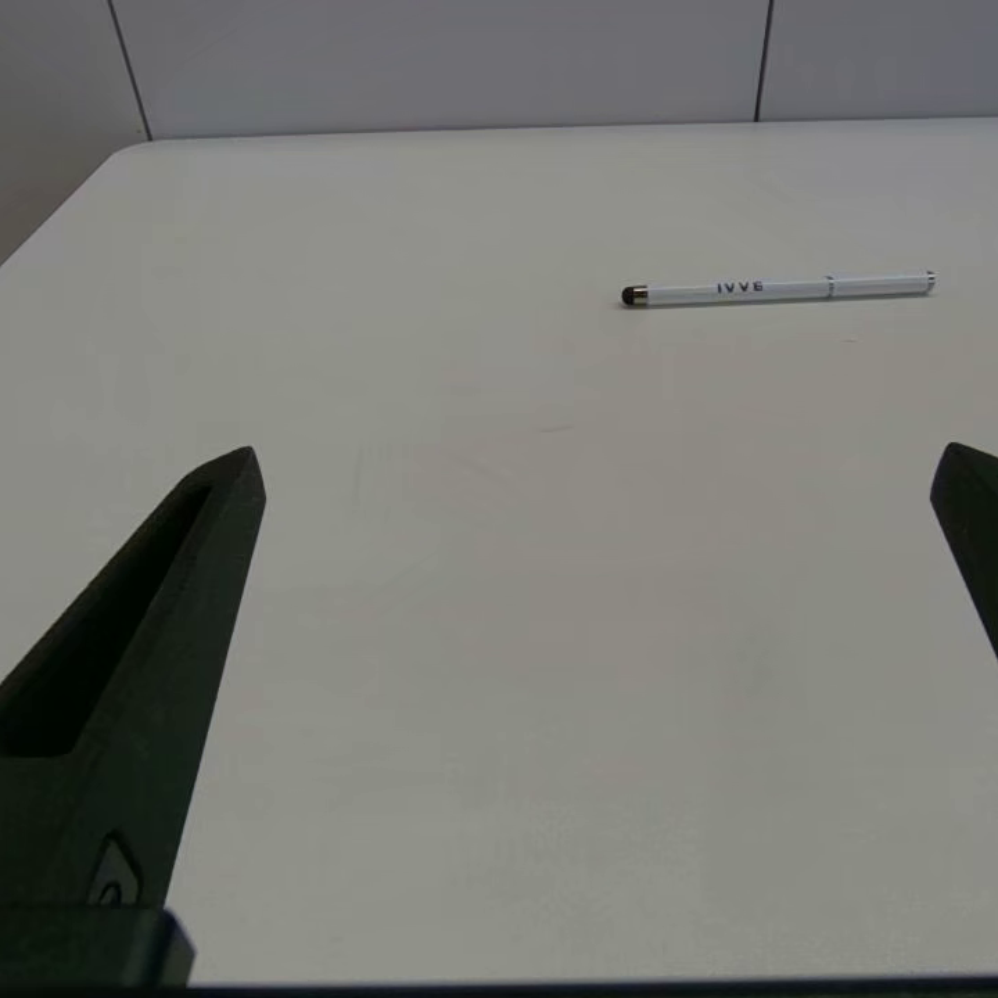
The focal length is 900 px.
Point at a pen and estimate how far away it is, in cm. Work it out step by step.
Position in the image: (883, 286)
Endpoints: (621, 297), (934, 282)
Size in pixels = √((934 − 621)² + (297 − 282)²) = 313 px
Real size ≈ 14.3 cm
Depth = focal length × real size ÷ size in pixels = 900 × 14.3 ÷ 313 = 41.1 cm
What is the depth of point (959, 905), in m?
0.195
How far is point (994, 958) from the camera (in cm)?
18.6
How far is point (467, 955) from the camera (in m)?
0.190
